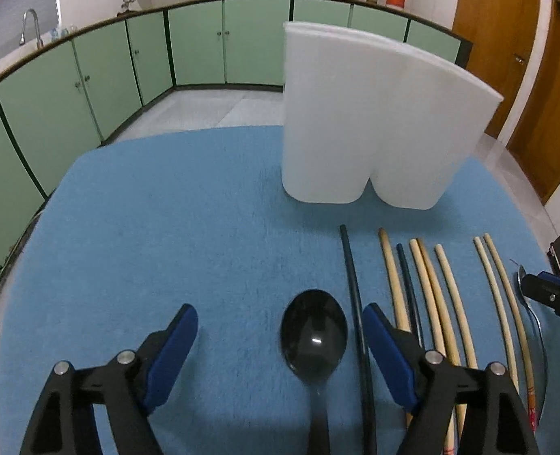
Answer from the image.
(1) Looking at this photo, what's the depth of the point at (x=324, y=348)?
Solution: 4.2 inches
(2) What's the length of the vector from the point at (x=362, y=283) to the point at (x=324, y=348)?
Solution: 2.1 inches
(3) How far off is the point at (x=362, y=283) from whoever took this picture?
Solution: 5.7 inches
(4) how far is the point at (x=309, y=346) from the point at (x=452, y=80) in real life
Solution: 6.4 inches
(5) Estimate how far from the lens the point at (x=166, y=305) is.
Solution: 5.2 inches
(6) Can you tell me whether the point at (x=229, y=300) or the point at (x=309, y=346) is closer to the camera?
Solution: the point at (x=309, y=346)
